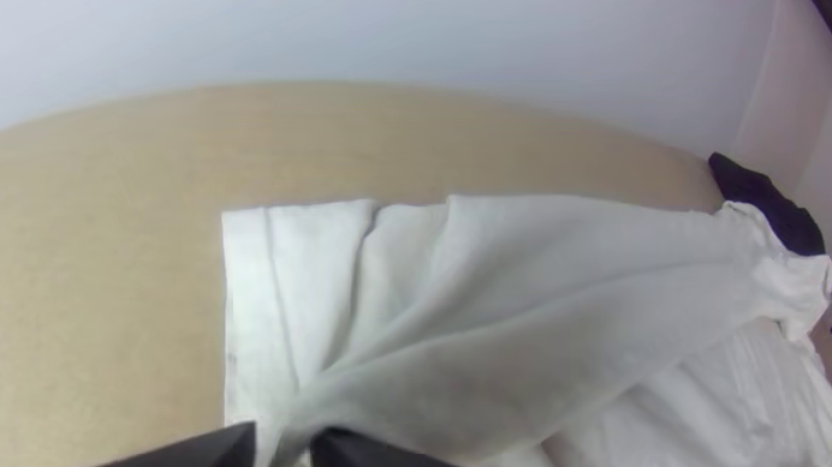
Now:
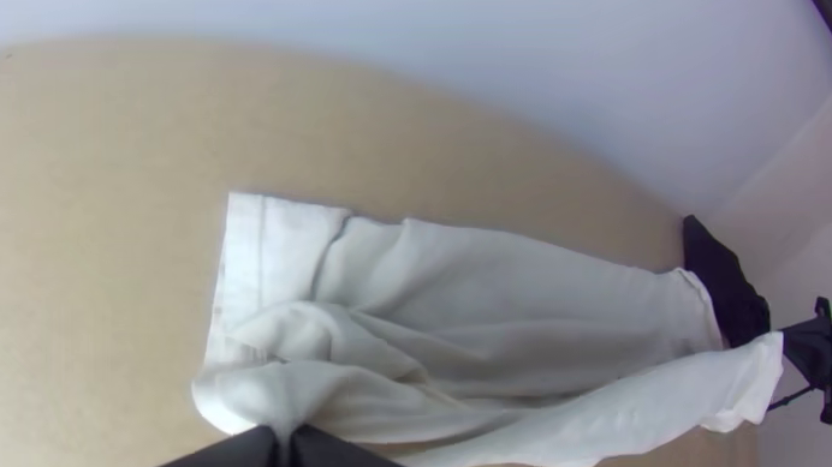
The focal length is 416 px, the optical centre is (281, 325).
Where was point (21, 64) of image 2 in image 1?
out of view
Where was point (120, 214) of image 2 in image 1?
[100, 264]
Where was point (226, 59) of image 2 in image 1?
[204, 101]
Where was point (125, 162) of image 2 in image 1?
[103, 211]
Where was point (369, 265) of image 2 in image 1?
[422, 252]
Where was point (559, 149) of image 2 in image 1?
[572, 121]
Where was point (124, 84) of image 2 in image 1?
[98, 142]
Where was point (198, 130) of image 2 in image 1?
[183, 166]
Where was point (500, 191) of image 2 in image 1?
[533, 166]
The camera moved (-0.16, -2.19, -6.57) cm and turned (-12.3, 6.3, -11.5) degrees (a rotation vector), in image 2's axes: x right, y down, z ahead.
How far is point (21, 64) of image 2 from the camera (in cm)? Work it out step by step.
In image 1: out of view, so can't triangulate
Estimated depth ≈ 28.7 cm
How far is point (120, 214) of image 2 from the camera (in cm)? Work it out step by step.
In image 1: (100, 264)
Lens distortion: too large to triangulate
Estimated depth ≈ 24.0 cm
